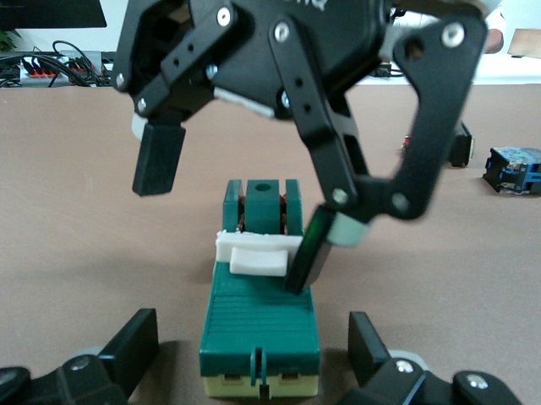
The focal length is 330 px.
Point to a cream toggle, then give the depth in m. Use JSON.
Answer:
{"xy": [258, 256], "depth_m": 0.134}

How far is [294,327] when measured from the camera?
121mm

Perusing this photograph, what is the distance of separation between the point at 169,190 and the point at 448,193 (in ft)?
0.750

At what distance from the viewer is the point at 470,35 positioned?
0.087 metres

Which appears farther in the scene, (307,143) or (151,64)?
(151,64)

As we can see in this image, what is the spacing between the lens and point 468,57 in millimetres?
88

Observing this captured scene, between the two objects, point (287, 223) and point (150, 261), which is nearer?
point (287, 223)

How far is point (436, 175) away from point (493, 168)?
0.807ft

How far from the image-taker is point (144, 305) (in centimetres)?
17.0

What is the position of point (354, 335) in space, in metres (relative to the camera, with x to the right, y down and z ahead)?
(0.034, 0.054, 0.137)

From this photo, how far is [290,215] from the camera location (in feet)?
0.550

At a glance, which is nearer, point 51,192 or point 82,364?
point 82,364

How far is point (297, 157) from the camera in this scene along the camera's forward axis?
1.132ft

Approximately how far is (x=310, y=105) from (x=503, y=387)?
0.102 meters

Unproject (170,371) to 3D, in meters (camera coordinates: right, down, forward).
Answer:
(-0.044, 0.071, 0.139)

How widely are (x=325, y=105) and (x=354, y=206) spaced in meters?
0.035

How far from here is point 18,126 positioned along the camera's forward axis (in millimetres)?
435

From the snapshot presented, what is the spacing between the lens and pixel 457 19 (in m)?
0.088
